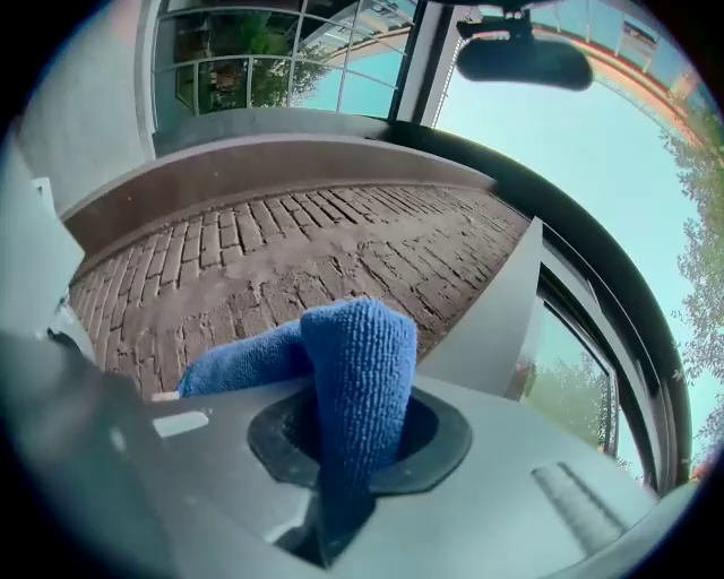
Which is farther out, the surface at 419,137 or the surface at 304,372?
surface at 419,137
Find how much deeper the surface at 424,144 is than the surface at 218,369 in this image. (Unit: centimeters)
287.3
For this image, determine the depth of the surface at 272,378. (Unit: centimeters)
9.1
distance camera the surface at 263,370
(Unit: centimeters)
9.1
